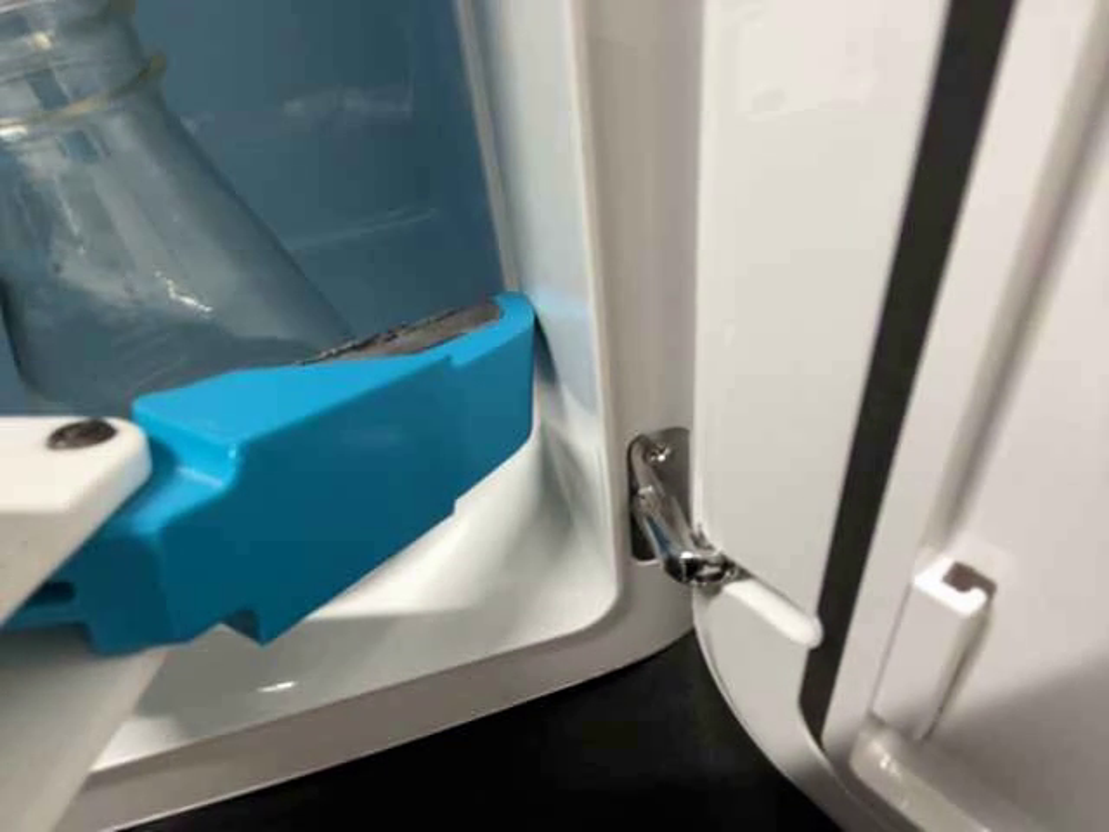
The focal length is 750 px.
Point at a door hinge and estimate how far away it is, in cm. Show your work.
Pixel: (664, 538)
Edge pixels: (637, 436), (699, 587)
Apparent span = sqrt((699 - 637)**2 + (587 - 436)**2) = 163 px
Physical span ~ 3.0 cm
Depth = focal length * physical span / apparent span = 750 * 3.0 / 163 = 13.8 cm
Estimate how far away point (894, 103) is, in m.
0.074
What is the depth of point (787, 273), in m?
0.095
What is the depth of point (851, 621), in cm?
11.5
